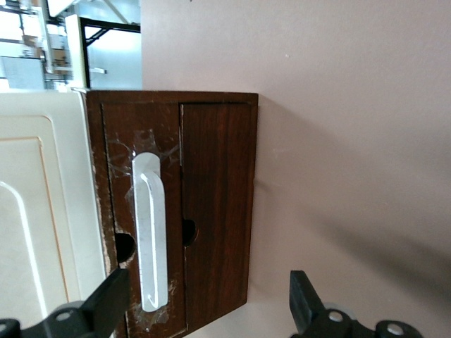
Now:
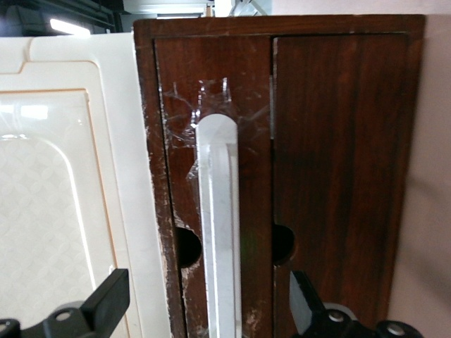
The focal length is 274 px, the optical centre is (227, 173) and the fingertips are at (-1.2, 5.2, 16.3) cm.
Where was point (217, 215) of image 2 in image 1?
[156, 219]
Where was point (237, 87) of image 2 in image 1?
[159, 134]
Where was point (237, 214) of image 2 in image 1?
[166, 216]
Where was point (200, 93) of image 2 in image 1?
[134, 139]
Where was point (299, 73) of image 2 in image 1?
[196, 125]
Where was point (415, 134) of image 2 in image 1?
[257, 156]
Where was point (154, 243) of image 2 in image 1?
[97, 249]
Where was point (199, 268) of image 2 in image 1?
[134, 260]
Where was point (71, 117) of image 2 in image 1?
[24, 159]
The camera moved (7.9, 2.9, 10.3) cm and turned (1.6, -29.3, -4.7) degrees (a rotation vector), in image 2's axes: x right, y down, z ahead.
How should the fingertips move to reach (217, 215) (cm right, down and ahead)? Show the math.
Same point in image 1: (156, 219)
Lens distortion: small
Corrected for the turn = (156, 219) rotated by (-1.6, 29.3, 4.7) degrees = (295, 227)
Parallax in x = 295 - 217 = 78 px
Pixels from centre = 295 - 227 = 68 px
Depth = (focal length × move right - pixels from centre × move ahead) / parallax = (274 × 7.9 - 68 × 10.3) / 78 = (2164.6 - 700.4) / 78 = 1464.2 / 78 = 18.8 cm
Right of the camera = (x - centre x) × depth / focal length = (217 - 227) × 18.8 / 274 = -0.7 cm
Down from the camera = (y - centre y) × depth / focal length = (215 - 173) × 18.8 / 274 = 2.9 cm
Offset = (right, down, depth) - fingertips = (-0.7, 2.9, 18.8) - (-1.2, 5.2, 16.3) = (0.5, -2.3, 2.5) cm
Between the fingers? no
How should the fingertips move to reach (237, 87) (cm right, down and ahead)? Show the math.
Same point in image 1: (159, 134)
Lens distortion: small
Corrected for the turn = (159, 134) rotated by (-1.6, 29.3, 4.7) degrees = (305, 142)
Parallax in x = 305 - 237 = 68 px
Pixels from centre = 305 - 227 = 78 px
Depth = (focal length × move right - pixels from centre × move ahead) / parallax = (274 × 7.9 - 78 × 10.3) / 68 = (2164.6 - 803.4) / 68 = 1361.2 / 68 = 20.0 cm
Right of the camera = (x - centre x) × depth / focal length = (237 - 227) × 20.0 / 274 = 0.7 cm
Down from the camera = (y - centre y) × depth / focal length = (87 - 173) × 20.0 / 274 = -6.3 cm
Offset = (right, down, depth) - fingertips = (0.7, -6.3, 20.0) - (-1.2, 5.2, 16.3) = (1.9, -11.5, 3.7) cm
Between the fingers? no
